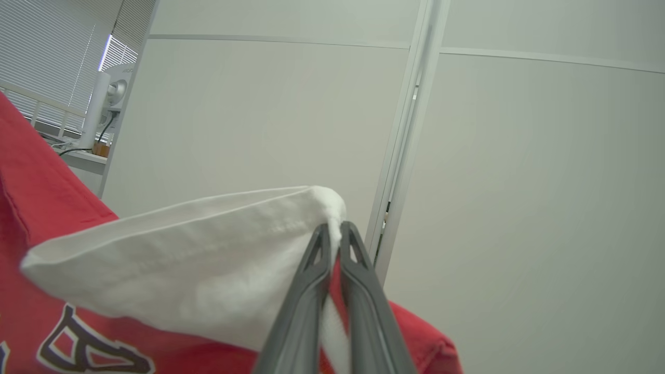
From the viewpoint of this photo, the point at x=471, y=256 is 59.0 centimetres away.
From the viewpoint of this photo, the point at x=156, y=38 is 94.7 centimetres away.
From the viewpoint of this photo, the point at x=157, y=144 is 86.9 centimetres away.
